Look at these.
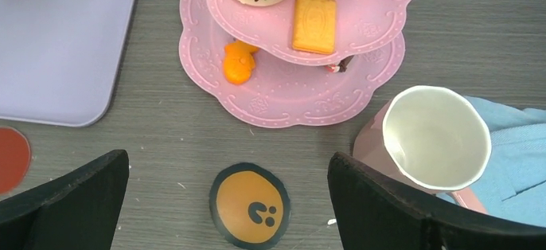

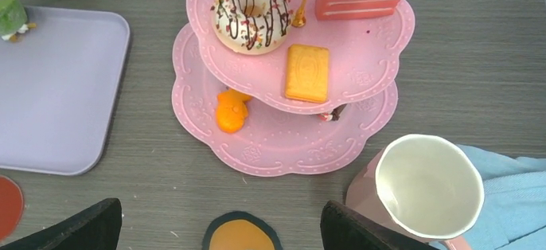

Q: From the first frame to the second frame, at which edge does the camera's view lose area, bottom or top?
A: Bottom.
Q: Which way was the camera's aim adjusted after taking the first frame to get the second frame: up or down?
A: Up.
